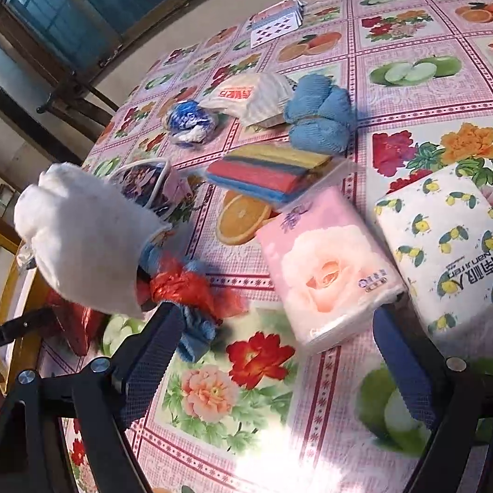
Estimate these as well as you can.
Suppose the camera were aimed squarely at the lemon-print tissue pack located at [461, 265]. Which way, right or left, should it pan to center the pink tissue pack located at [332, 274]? Left
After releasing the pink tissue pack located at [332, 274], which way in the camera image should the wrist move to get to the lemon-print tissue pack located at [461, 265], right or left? Right
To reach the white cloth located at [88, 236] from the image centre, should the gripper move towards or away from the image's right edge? Away from
